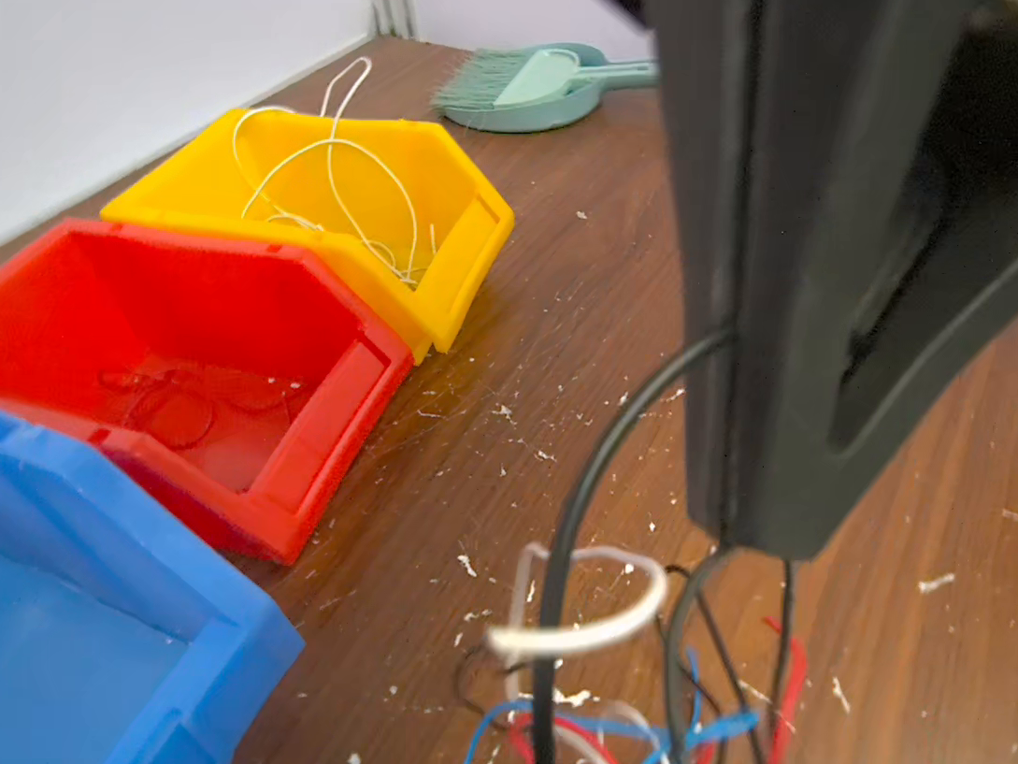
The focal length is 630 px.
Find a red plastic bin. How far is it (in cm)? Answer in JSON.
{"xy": [199, 354], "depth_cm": 36.1}
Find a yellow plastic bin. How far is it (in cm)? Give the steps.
Position in the image: (193, 194)
Endpoints: (196, 137), (488, 270)
Span in pixels = √((488 - 196)² + (270 - 137)²) = 321 px
Real span ≈ 19.1 cm
Distance from the camera = focal length × real span / span in pixels = 630 × 19.1 / 321 = 37.5 cm
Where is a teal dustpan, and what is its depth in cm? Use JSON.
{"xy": [517, 90], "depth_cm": 54.4}
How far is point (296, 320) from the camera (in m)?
0.32
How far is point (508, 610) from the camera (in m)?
0.26
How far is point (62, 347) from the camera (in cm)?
32.2
